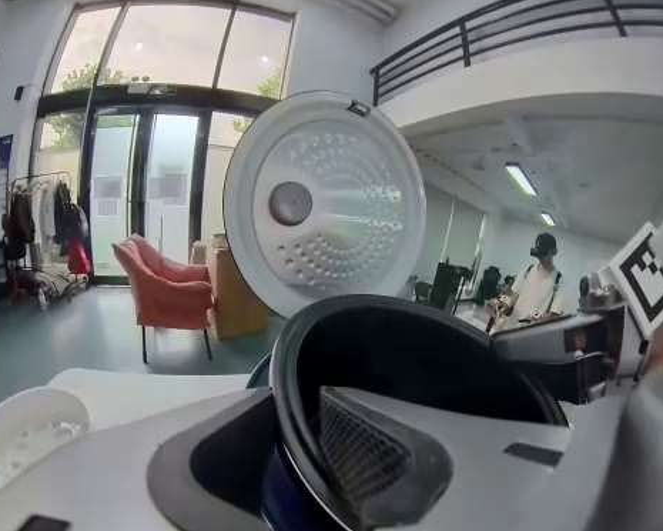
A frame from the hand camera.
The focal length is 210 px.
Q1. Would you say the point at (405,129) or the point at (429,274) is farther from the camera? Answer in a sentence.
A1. Looking at the point at (405,129) and the point at (429,274), the one further back is the point at (429,274).

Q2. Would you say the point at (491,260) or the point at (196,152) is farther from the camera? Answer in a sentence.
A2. Looking at the point at (491,260) and the point at (196,152), the one further back is the point at (491,260).

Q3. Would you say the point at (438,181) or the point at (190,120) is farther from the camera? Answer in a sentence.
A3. Looking at the point at (438,181) and the point at (190,120), the one further back is the point at (438,181).

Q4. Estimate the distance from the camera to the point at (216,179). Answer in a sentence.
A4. Along the camera's viewing axis, the point at (216,179) is 242 cm out.

